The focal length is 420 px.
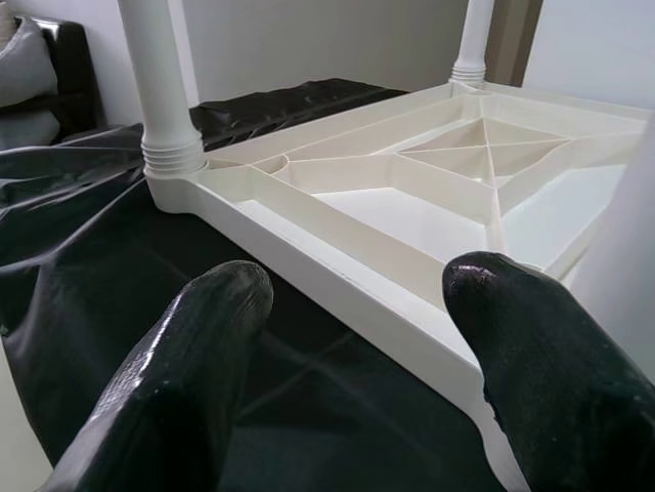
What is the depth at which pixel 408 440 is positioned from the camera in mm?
164

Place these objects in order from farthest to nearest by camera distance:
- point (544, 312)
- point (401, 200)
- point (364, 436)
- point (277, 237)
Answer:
point (401, 200), point (277, 237), point (364, 436), point (544, 312)

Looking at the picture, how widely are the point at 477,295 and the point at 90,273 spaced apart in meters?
0.249

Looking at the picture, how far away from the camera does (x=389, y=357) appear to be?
201 mm

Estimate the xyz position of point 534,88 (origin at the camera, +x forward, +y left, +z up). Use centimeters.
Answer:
(49.4, -24.8, 18.2)

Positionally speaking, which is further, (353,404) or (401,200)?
(401,200)

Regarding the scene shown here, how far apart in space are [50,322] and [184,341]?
20.9cm

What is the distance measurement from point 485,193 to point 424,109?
0.238 m

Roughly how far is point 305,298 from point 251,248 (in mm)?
55

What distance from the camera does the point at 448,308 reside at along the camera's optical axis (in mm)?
96

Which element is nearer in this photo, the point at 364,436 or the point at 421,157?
the point at 364,436

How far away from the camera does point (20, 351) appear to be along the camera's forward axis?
0.712 feet

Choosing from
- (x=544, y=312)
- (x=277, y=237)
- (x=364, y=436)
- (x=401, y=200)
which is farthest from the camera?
(x=401, y=200)

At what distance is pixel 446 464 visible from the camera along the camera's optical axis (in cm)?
15.4

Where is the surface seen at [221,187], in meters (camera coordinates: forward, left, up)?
(0.316, 0.081, 0.041)

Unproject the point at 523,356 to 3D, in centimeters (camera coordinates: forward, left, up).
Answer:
(7.0, -3.3, -1.9)

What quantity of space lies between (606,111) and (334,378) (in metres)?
0.432

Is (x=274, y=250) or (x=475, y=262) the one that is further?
(x=274, y=250)

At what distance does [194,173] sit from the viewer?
305 millimetres

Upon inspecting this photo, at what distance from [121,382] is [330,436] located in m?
0.125

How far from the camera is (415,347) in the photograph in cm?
18.5

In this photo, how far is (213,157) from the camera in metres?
0.328

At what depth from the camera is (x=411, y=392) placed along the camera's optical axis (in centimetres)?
18.4
